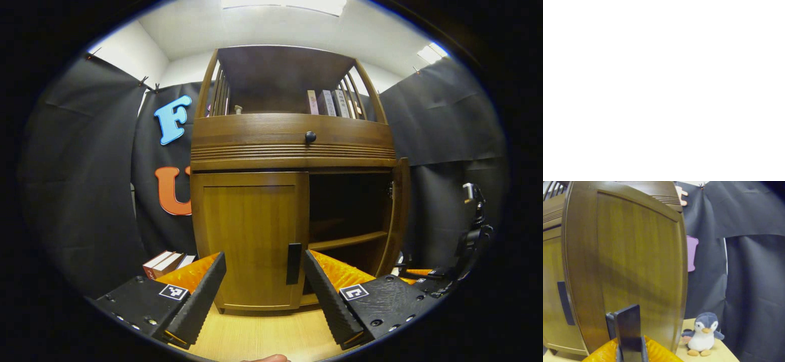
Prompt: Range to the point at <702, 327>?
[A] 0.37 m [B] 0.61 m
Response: [A]

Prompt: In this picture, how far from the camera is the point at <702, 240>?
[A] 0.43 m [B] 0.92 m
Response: [B]

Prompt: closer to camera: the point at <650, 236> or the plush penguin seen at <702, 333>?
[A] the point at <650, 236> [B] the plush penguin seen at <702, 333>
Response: [A]

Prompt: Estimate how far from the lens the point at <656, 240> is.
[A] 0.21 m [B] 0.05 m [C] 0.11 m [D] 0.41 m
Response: [A]

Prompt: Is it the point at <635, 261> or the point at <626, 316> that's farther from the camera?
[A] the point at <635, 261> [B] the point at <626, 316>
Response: [A]

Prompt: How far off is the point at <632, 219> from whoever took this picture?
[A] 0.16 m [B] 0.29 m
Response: [A]

